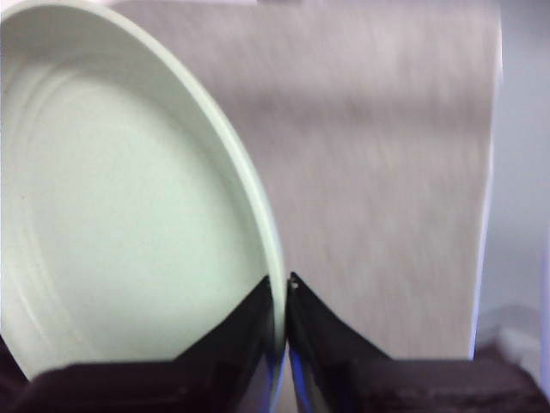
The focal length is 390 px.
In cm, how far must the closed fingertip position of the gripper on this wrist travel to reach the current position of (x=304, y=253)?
24.9

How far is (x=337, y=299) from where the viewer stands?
34.4 cm

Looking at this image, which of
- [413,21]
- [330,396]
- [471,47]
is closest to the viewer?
[330,396]

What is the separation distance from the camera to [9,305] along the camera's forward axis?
0.634ft

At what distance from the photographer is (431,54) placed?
588 millimetres

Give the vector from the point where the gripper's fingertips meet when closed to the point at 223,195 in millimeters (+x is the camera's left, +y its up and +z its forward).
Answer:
(22, 31, 12)

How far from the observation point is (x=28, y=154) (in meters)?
0.179

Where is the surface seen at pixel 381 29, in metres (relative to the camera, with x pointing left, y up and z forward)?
(-0.168, 0.297, 0.657)

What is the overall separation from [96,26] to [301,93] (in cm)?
46.1

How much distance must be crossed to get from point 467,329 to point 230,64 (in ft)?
1.752

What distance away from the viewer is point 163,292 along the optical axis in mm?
166

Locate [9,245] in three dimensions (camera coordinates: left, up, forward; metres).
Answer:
(0.134, -0.019, 0.193)

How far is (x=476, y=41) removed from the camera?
0.594 meters

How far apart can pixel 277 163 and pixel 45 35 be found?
1.123 ft

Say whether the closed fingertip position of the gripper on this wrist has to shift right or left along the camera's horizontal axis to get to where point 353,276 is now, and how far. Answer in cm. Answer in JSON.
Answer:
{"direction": "right", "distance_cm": 6.6}

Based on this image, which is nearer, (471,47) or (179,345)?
(179,345)

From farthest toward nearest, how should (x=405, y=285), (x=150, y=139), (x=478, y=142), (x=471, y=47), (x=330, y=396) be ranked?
(x=471, y=47)
(x=478, y=142)
(x=405, y=285)
(x=150, y=139)
(x=330, y=396)

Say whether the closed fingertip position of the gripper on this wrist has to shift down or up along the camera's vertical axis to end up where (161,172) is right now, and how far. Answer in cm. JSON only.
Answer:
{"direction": "up", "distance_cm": 4.1}

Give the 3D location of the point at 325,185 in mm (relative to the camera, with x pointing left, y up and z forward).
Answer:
(-49, 25, 439)

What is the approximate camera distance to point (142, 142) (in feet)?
0.506

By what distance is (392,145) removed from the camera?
47.0 cm

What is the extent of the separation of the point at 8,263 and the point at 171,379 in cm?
18.4

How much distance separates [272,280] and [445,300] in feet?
0.874

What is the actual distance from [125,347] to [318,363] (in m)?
0.133

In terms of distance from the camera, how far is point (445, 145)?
458 mm

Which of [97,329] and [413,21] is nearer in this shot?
[97,329]

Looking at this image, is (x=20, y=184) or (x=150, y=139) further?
(x=20, y=184)
